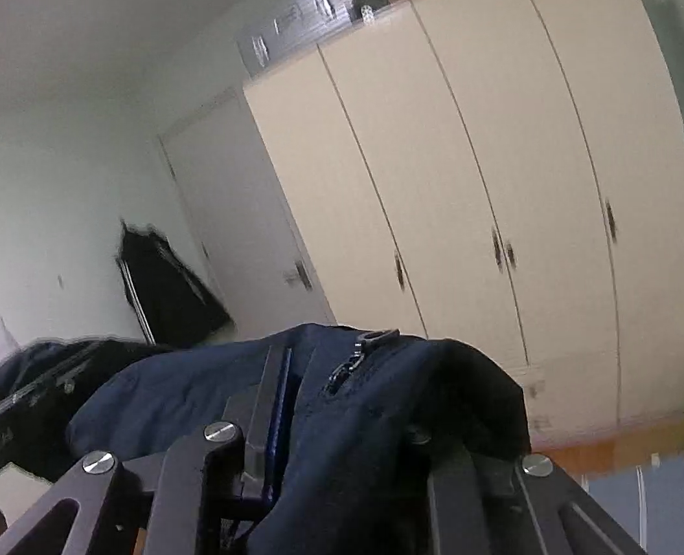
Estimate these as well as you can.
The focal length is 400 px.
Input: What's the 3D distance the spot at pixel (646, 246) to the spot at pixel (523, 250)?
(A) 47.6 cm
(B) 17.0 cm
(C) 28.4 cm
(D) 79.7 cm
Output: (A) 47.6 cm
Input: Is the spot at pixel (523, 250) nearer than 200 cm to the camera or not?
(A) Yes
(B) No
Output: (A) Yes
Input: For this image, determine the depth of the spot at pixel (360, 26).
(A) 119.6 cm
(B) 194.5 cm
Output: (A) 119.6 cm
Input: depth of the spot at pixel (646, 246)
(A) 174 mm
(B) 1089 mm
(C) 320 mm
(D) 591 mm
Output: (B) 1089 mm
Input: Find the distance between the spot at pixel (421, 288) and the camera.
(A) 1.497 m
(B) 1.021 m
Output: (A) 1.497 m
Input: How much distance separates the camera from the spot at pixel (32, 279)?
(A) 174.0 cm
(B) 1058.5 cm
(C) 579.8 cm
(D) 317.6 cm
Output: (A) 174.0 cm
